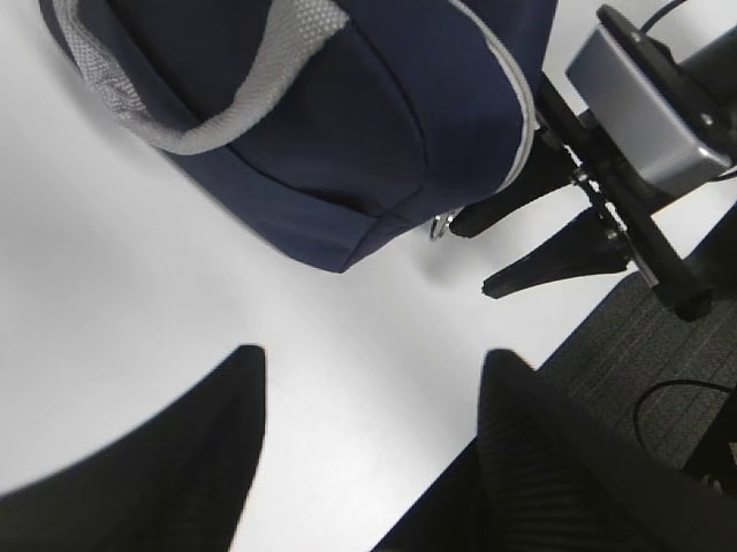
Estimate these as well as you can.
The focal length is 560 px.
Input: For the spot at (x=67, y=131) and the spot at (x=685, y=411), which is farther from the camera?
A: the spot at (x=67, y=131) B: the spot at (x=685, y=411)
Output: B
Input: quick check: the spot at (x=553, y=259) or the spot at (x=656, y=475) closer to cam?
A: the spot at (x=553, y=259) B: the spot at (x=656, y=475)
Output: B
Input: The spot at (x=67, y=131) from the spot at (x=147, y=328), distance?
A: 10 cm B: 15 cm C: 7 cm D: 5 cm
Output: A
Input: Can you tell how far the spot at (x=147, y=328) is from the camera?
A: 15 cm B: 48 cm C: 85 cm D: 27 cm
Output: D
